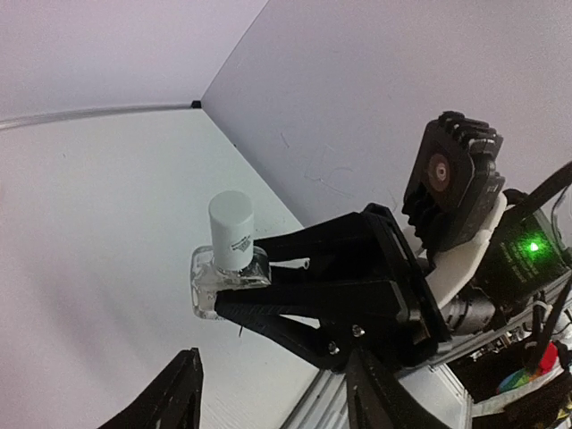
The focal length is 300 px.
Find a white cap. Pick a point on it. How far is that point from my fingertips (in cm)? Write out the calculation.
Where the fingertips would meet: pixel (279, 362), depth ≈ 9.4 cm
White cap: pixel (231, 212), depth ≈ 9.6 cm
Ahead = object depth − fingertip depth = 9.6 − 9.4 = 0.2 cm
Right of the fingertips ≈ -1.5 cm
Down from the fingertips ≈ -5.1 cm
Total distance = √(ahead² + right² + down²) = √(0.2² + (-1.5)² + (-5.1)²) = 5.3 cm
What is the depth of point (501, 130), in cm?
52.6
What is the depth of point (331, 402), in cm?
46.8
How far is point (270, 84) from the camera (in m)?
0.781
